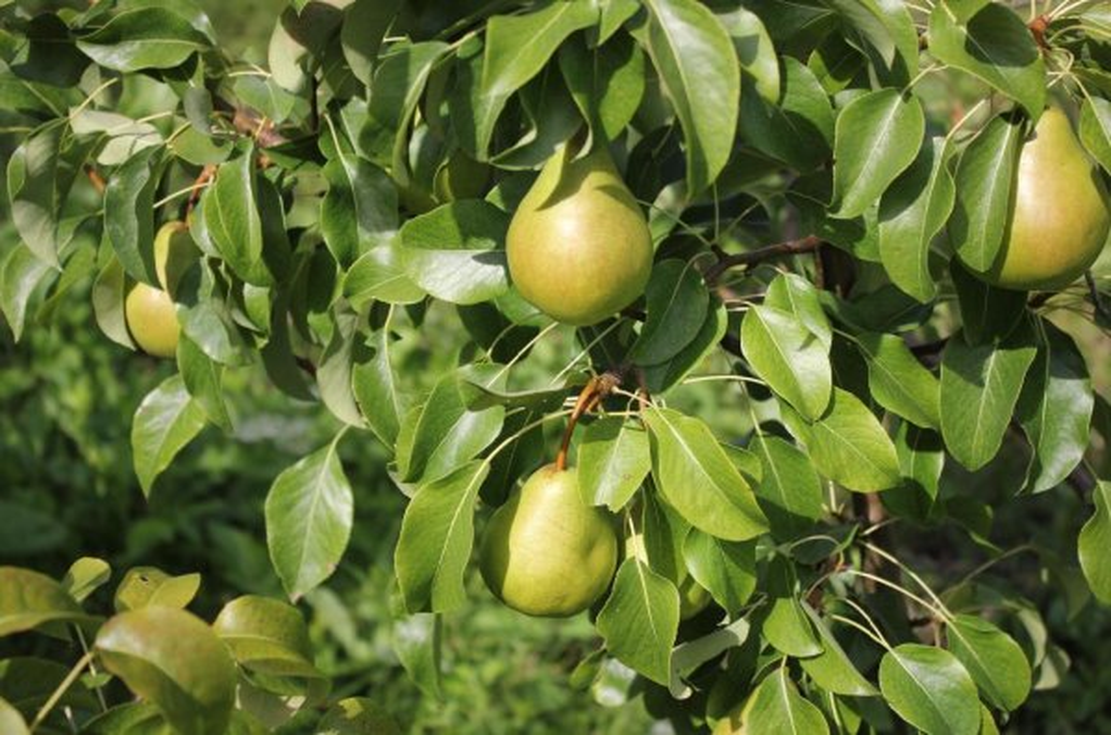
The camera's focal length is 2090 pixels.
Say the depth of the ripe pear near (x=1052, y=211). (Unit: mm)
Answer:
923 millimeters
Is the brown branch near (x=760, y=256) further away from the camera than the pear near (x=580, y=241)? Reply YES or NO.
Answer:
YES
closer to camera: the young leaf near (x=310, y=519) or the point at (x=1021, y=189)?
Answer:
the point at (x=1021, y=189)
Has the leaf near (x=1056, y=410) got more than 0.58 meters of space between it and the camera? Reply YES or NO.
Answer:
YES
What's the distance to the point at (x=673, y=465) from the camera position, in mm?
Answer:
916 millimeters
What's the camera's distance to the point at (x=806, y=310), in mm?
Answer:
964 millimeters
